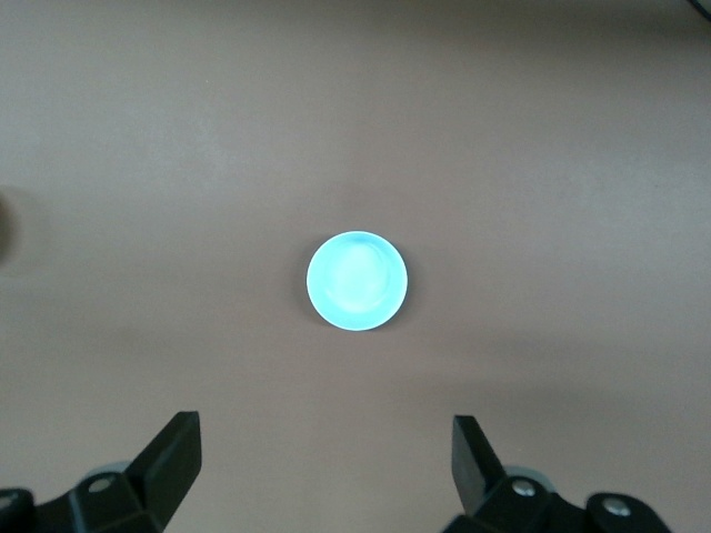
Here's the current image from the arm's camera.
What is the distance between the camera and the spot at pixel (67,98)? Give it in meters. 0.543
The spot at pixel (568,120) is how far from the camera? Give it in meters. 0.531
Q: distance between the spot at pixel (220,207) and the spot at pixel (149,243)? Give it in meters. 0.106
